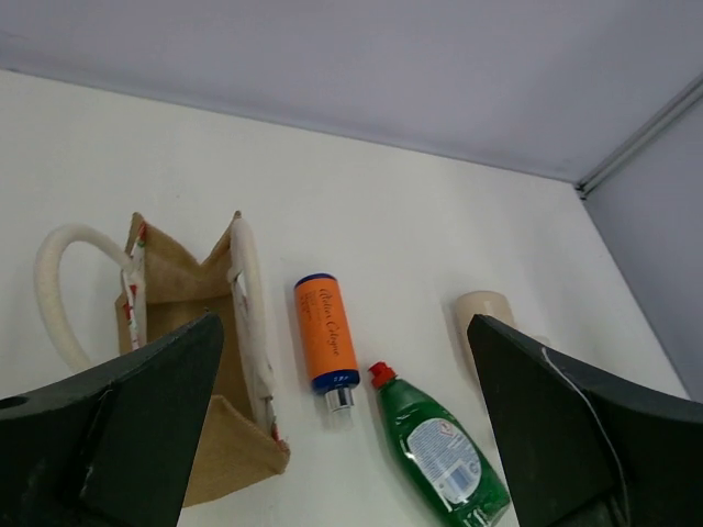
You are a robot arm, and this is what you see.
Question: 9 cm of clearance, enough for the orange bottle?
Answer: yes

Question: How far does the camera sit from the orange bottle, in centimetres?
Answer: 47.7 cm

